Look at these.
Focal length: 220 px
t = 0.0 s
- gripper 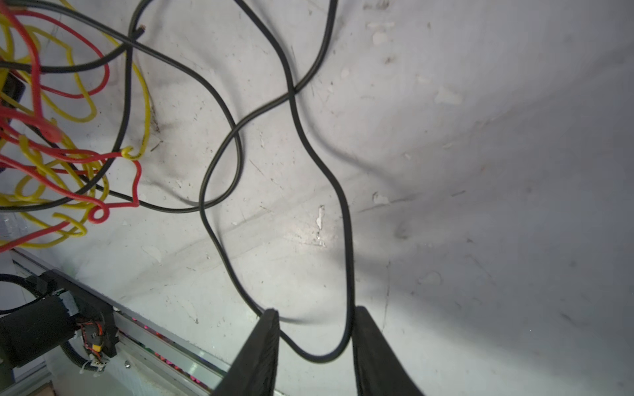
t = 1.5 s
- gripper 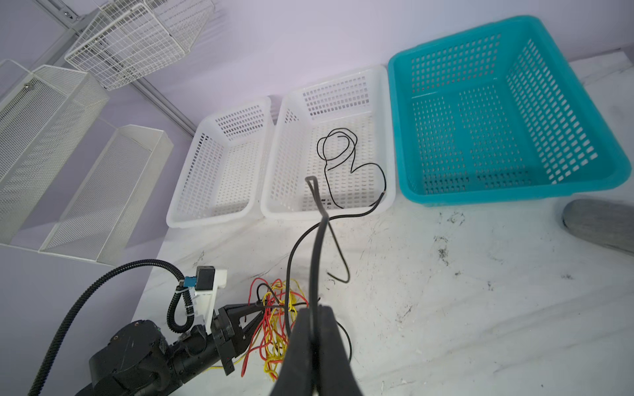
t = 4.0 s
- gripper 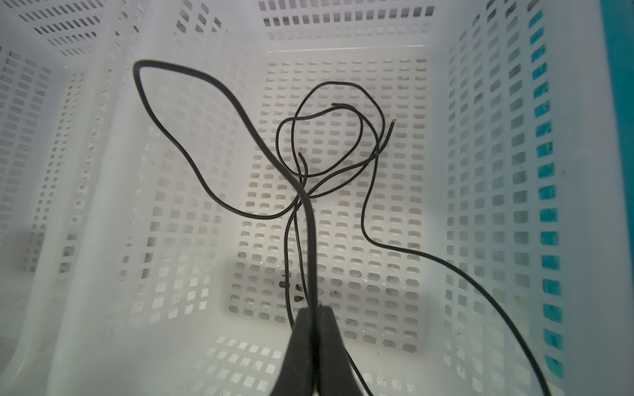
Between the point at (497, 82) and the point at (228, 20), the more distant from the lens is the point at (228, 20).
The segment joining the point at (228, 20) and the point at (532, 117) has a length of 249 millimetres.
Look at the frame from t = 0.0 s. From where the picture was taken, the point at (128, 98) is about 172 millimetres away.
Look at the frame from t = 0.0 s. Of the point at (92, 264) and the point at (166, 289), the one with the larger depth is the point at (92, 264).
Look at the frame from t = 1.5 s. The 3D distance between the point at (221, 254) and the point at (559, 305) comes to 640 millimetres.
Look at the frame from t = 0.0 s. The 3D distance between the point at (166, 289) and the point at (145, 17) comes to 204 millimetres.
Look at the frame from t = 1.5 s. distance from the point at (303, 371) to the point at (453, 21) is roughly 607 millimetres
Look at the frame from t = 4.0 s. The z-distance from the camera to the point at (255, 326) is 206 millimetres.
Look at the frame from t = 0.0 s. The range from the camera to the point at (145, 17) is 149 millimetres.
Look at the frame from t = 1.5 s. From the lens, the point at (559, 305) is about 313 millimetres away.
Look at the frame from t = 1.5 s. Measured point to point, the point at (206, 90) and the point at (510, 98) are 780 millimetres apart.
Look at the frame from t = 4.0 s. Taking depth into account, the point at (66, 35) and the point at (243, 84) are 254 millimetres apart.
